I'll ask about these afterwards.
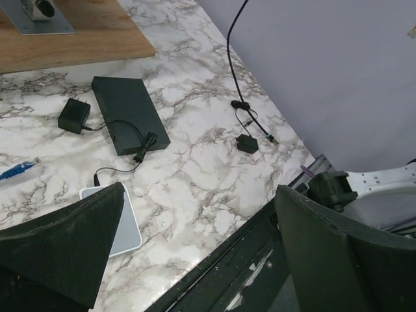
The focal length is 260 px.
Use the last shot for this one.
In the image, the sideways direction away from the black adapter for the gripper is right.
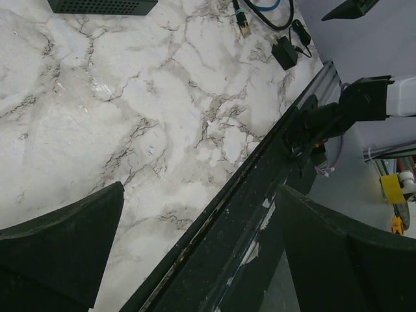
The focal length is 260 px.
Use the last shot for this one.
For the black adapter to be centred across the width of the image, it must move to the left.
